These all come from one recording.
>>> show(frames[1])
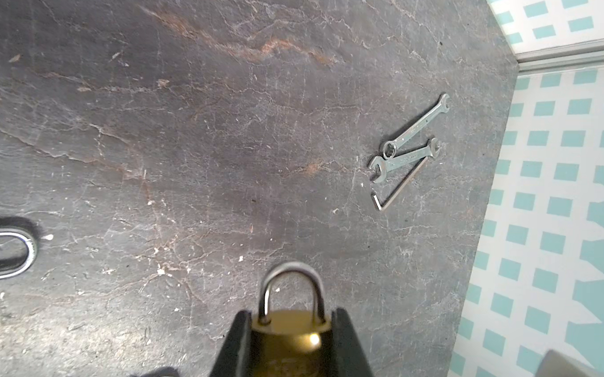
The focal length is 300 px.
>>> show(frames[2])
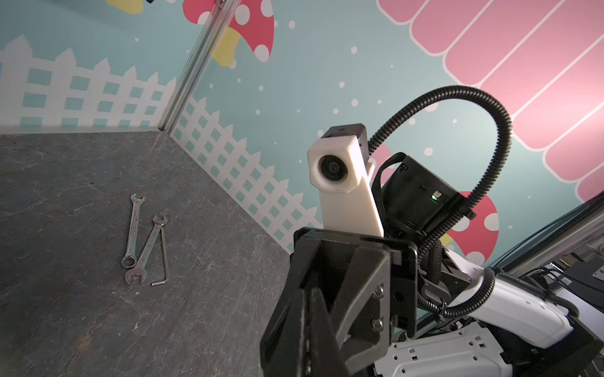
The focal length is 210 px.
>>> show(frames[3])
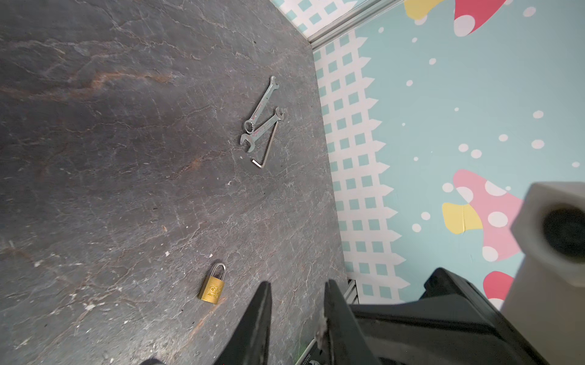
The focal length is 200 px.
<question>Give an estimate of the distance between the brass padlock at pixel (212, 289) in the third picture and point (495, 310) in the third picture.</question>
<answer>Around 0.255 m.</answer>
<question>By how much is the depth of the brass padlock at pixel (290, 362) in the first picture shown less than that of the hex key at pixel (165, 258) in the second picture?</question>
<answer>0.326 m.</answer>
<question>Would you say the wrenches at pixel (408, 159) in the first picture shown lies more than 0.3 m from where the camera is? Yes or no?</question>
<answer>Yes.</answer>
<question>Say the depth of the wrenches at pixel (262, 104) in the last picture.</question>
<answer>Around 0.385 m.</answer>
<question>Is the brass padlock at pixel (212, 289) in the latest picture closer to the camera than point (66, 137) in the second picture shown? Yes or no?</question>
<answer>Yes.</answer>
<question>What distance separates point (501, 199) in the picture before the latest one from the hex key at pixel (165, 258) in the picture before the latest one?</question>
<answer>Around 0.782 m.</answer>
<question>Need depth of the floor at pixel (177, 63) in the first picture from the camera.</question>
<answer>Around 0.202 m.</answer>
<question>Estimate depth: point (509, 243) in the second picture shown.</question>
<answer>Around 0.549 m.</answer>
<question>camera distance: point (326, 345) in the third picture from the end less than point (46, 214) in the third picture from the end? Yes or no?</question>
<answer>Yes.</answer>
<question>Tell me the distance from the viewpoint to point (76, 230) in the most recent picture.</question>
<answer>Around 0.168 m.</answer>
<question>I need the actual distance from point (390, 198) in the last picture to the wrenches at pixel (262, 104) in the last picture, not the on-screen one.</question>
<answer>Around 0.421 m.</answer>
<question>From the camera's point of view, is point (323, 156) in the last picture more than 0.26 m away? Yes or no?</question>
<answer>Yes.</answer>
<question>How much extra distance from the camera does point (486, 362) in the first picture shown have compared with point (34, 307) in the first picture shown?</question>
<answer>Around 0.382 m.</answer>
